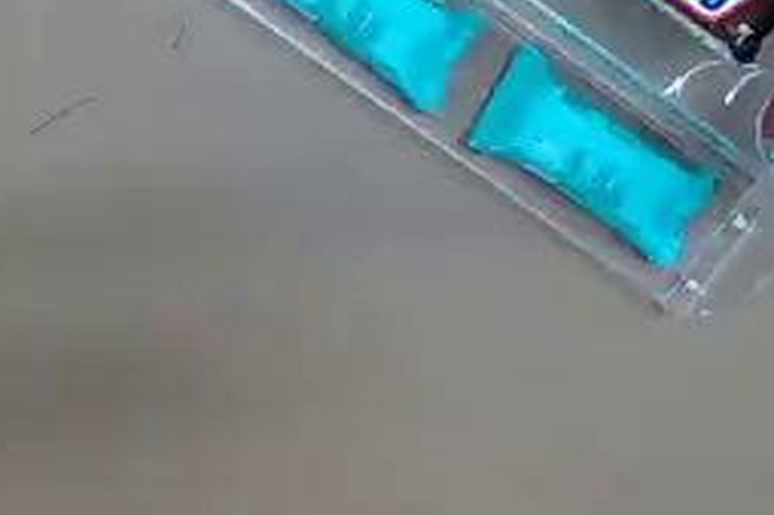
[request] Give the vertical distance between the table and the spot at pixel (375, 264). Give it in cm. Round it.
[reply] It's 0 centimeters up.
